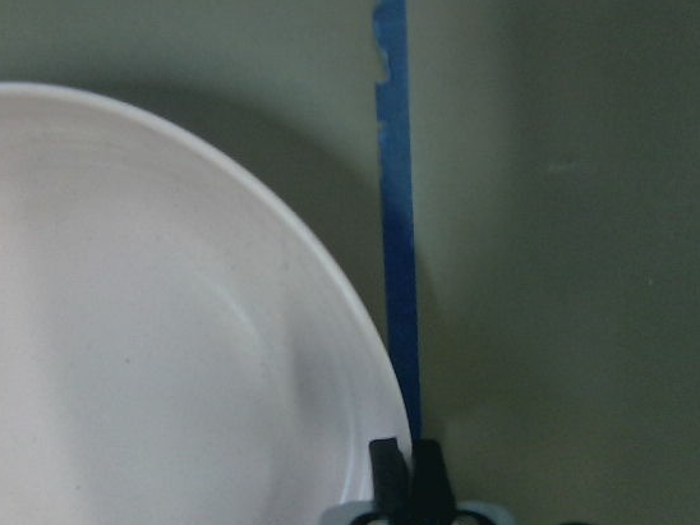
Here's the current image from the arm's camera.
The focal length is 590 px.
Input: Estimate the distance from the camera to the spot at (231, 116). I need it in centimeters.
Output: ~19 cm
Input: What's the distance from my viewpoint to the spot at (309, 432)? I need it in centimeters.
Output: ~19 cm
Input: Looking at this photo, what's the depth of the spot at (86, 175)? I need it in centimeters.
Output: ~18 cm
